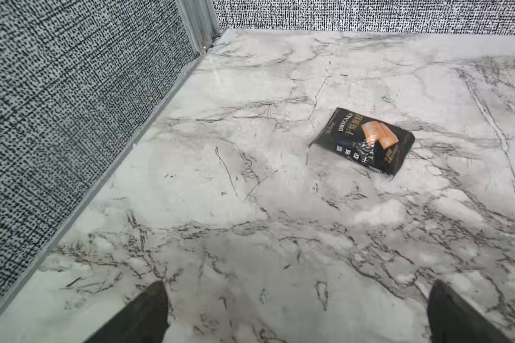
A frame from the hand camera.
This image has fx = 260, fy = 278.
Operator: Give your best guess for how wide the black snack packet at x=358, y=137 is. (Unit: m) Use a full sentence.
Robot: The span of the black snack packet at x=358, y=137 from edge to edge is 0.040 m.
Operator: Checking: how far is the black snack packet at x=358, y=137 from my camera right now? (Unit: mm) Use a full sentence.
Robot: The distance from the camera to the black snack packet at x=358, y=137 is 221 mm.
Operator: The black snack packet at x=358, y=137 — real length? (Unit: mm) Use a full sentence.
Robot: The physical length of the black snack packet at x=358, y=137 comes to roughly 70 mm.
